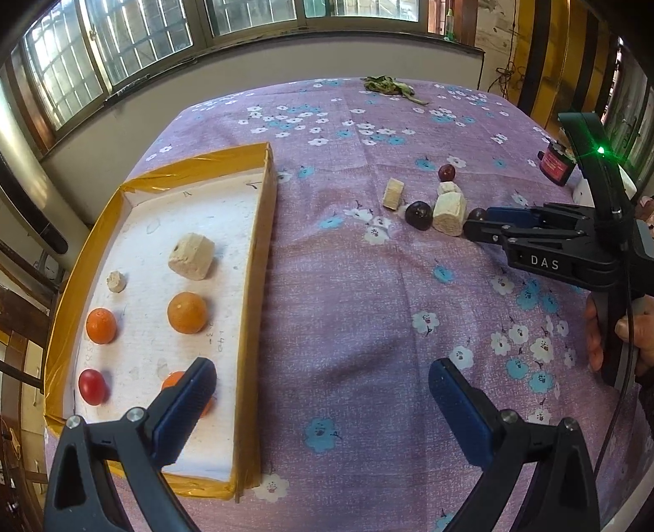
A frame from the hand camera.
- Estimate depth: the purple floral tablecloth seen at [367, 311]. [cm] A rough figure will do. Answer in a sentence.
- Relative to the camera, the purple floral tablecloth seen at [367, 311] sits at a depth of 18 centimetres.
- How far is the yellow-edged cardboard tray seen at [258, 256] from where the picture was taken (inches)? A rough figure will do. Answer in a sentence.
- In camera coordinates, the yellow-edged cardboard tray seen at [258, 256] has a depth of 7 inches.
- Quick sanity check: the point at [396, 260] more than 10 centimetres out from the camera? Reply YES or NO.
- YES
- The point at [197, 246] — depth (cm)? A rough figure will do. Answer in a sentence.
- The point at [197, 246] appears at a camera distance of 19 centimetres.
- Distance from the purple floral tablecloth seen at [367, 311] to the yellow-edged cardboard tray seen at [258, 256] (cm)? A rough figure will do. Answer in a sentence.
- The distance of the yellow-edged cardboard tray seen at [258, 256] from the purple floral tablecloth seen at [367, 311] is about 9 centimetres.
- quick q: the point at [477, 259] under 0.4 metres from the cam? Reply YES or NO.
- YES
